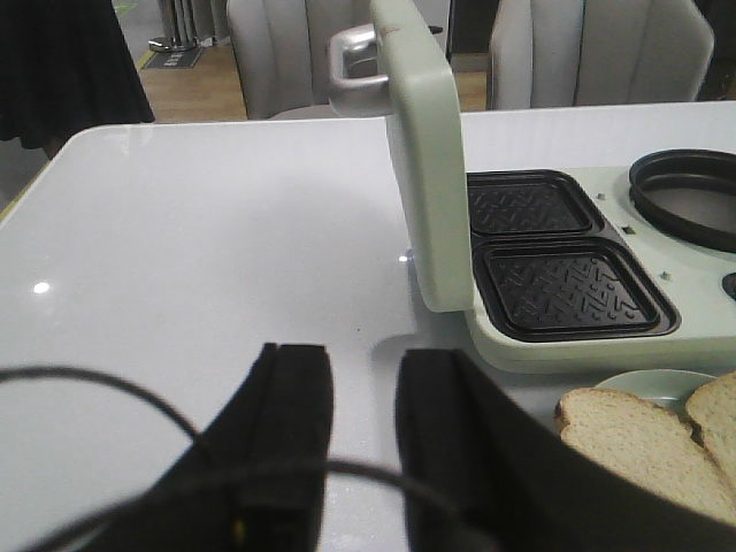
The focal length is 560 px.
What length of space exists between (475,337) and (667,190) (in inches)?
11.46

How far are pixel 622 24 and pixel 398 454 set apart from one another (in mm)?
1234

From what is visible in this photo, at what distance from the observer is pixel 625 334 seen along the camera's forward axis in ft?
1.30

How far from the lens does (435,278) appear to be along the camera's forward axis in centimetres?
34.9

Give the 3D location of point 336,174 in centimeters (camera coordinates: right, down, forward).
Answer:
(-4.2, -9.8, 72.2)

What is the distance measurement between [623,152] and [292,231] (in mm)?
465

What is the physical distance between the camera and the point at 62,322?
1.629 feet

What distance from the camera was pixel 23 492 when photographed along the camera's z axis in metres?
0.36

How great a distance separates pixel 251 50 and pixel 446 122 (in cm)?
135.4

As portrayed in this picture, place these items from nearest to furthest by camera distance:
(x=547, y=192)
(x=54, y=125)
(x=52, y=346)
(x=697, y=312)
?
(x=697, y=312) < (x=52, y=346) < (x=547, y=192) < (x=54, y=125)

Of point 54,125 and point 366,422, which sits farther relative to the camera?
point 54,125

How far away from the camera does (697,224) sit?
470 millimetres

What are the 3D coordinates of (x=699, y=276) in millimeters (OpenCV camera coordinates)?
(259, 21, 446)

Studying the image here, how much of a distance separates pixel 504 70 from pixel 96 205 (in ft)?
2.98

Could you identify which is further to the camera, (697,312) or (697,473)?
(697,312)

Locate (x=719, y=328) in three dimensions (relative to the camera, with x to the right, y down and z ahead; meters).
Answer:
(0.247, 0.055, 0.401)

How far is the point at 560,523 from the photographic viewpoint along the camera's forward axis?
6.4cm

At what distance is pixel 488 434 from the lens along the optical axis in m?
0.09

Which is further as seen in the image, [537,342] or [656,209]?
[656,209]

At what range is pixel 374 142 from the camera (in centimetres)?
80.1

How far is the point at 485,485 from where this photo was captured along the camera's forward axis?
7.9 cm

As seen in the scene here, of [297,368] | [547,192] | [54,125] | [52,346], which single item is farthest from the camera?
[54,125]

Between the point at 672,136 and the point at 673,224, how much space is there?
38.8cm
